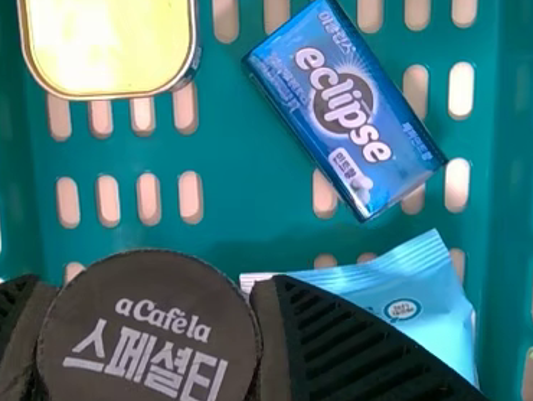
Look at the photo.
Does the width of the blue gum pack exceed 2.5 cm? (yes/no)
Yes

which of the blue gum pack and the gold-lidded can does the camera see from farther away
blue gum pack

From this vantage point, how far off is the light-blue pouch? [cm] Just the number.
21.2

